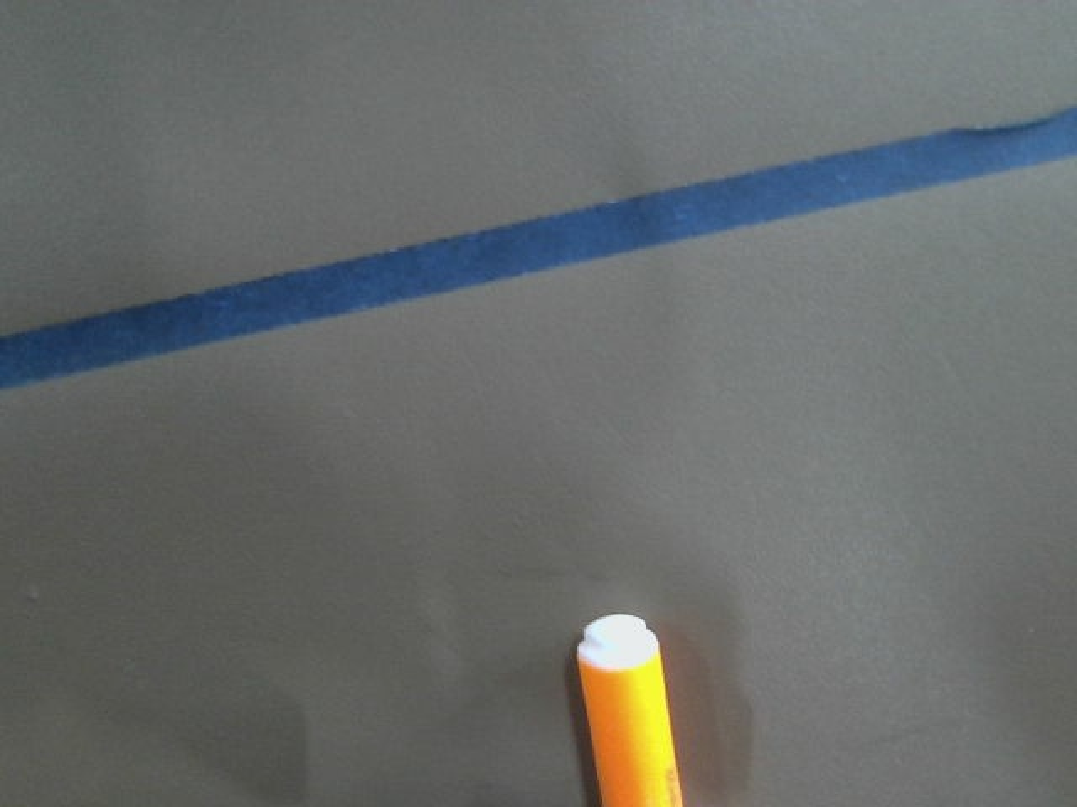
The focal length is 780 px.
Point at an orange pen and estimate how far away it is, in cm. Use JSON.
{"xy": [618, 656], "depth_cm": 15.1}
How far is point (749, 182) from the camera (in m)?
0.154
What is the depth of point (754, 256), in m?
0.155
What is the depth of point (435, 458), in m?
0.156
